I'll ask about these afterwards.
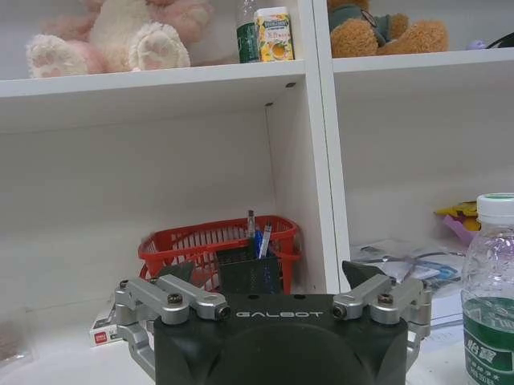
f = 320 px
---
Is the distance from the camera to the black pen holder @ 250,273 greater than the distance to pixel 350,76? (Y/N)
N.
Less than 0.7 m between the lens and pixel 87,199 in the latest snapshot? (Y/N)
Y.
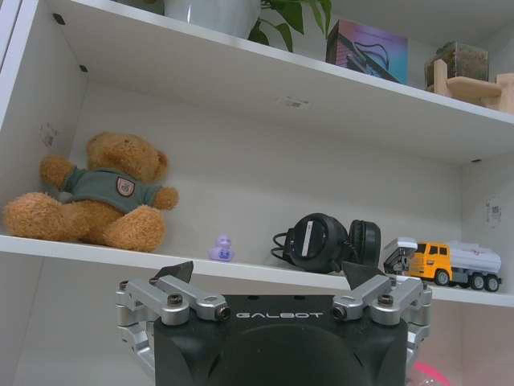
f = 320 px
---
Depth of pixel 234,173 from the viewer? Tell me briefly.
The depth of pixel 234,173 is 0.694 m.
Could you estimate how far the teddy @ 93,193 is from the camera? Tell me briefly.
The teddy @ 93,193 sits 0.498 m from the camera.
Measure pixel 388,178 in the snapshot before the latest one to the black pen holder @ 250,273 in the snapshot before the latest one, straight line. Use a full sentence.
The direct distance between pixel 388,178 in the snapshot before the latest one and the black pen holder @ 250,273 in the snapshot before the latest one works out to 0.449 m.
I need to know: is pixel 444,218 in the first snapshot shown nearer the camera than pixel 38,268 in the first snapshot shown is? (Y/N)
N.
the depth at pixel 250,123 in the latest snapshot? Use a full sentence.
Pixel 250,123 in the latest snapshot lies at roughly 0.721 m from the camera.
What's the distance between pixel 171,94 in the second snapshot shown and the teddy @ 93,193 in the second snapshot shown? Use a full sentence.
Between pixel 171,94 in the second snapshot shown and the teddy @ 93,193 in the second snapshot shown, the distance is 0.275 m.
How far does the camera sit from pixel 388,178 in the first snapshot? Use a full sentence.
Relative to the camera, pixel 388,178 in the first snapshot sits at a depth of 0.685 m.
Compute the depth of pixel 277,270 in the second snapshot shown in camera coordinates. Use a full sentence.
The range from the camera to pixel 277,270 in the second snapshot shown is 0.443 m.
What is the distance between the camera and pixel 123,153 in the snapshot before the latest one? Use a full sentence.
The distance from the camera to pixel 123,153 in the snapshot before the latest one is 0.584 m.
